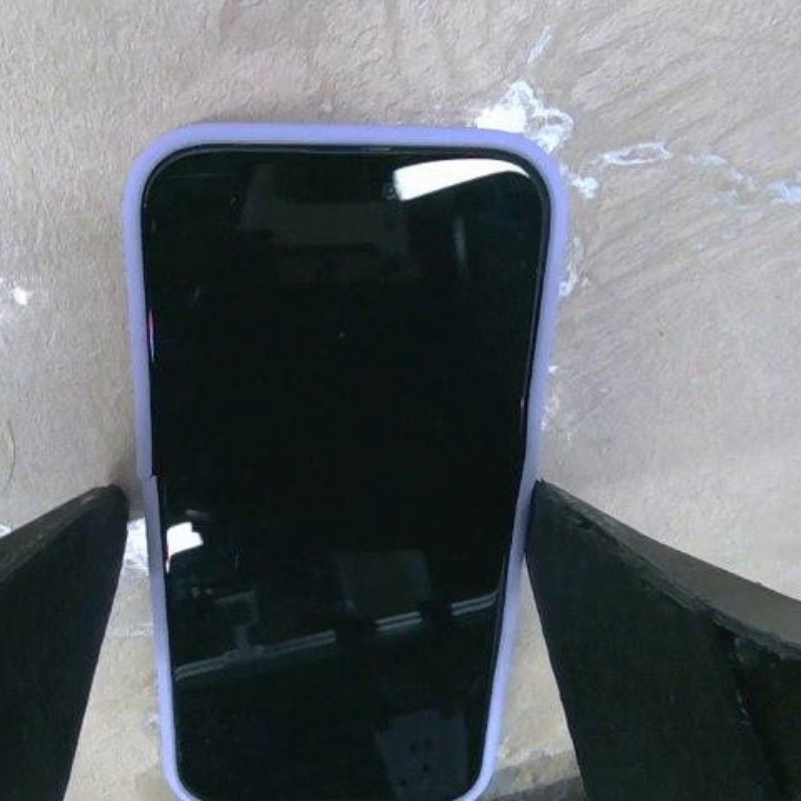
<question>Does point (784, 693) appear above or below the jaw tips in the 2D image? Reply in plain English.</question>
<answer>In the 2D image, point (784, 693) is below the jaw tips.</answer>
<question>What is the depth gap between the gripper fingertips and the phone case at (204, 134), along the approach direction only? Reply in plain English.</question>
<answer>Ignoring sideways offset, the phone case at (204, 134) is ahead of the fingertips along the gripper's axis by 3.5 centimetres.</answer>
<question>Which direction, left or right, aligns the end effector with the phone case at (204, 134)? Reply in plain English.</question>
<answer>To line up with the phone case at (204, 134), the gripper must shift left.</answer>
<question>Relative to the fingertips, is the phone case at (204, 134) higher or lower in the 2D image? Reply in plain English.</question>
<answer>In the 2D image, the phone case at (204, 134) appears higher than the fingertips.</answer>
